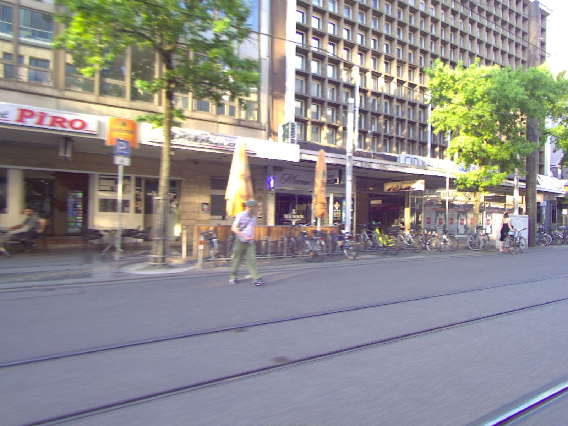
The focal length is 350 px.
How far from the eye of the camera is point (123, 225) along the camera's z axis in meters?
12.7

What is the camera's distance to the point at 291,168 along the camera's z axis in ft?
52.8

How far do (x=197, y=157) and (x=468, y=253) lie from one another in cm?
1119

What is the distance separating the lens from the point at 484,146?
15551 mm

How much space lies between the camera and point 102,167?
12373 millimetres

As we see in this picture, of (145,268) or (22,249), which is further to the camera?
(22,249)

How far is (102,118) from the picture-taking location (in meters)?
9.96

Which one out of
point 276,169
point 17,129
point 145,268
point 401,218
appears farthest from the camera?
point 401,218

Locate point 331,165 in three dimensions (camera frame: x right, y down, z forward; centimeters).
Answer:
(214, -204, 1570)

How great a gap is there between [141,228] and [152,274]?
4.11 meters

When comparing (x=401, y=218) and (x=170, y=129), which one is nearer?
(x=170, y=129)

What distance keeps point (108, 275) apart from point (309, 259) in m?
5.45

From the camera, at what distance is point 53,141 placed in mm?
11624

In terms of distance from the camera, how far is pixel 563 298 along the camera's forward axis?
646 centimetres

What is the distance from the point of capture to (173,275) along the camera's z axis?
797 centimetres

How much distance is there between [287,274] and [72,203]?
1302cm

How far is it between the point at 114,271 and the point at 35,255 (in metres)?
3.45

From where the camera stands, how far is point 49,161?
11658 mm

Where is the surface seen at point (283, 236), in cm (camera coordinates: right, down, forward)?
(0, 73, 1142)

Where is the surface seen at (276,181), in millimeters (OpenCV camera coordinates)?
(-342, -1336, 15677)

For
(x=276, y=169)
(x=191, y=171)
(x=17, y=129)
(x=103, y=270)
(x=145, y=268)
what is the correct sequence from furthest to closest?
(x=276, y=169), (x=191, y=171), (x=17, y=129), (x=145, y=268), (x=103, y=270)

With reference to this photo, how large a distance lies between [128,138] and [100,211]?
11.3 ft

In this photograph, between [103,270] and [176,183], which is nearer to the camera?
[103,270]
